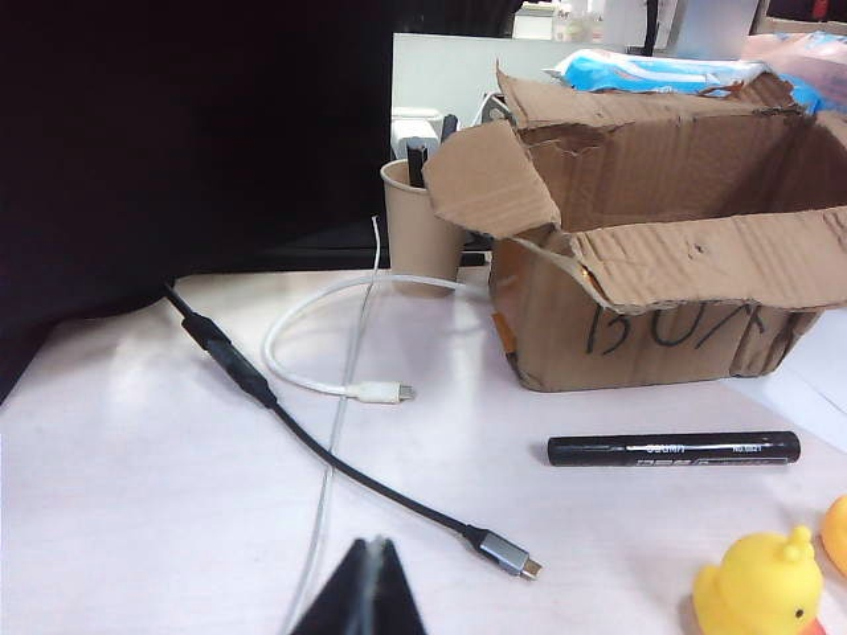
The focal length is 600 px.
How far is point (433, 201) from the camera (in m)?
0.32
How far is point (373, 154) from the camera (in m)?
0.45
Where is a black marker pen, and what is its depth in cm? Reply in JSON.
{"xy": [674, 449], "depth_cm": 32.4}
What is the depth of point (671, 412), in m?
0.37
